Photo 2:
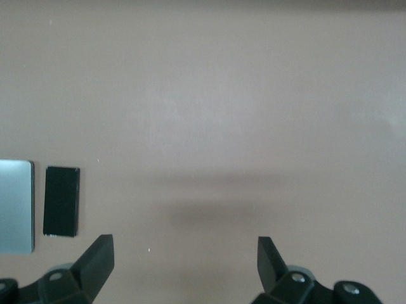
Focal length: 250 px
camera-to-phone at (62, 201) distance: 21.4 in.
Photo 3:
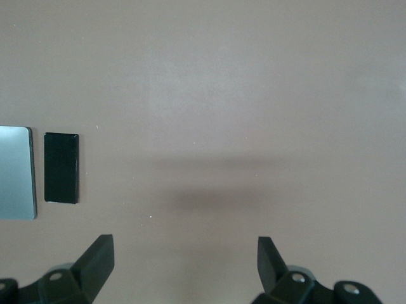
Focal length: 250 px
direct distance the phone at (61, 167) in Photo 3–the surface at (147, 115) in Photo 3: 8.7 in.
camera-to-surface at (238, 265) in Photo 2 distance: 22.2 in.
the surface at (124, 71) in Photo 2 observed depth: 21.0 in.
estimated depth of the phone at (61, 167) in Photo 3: 21.2 in.
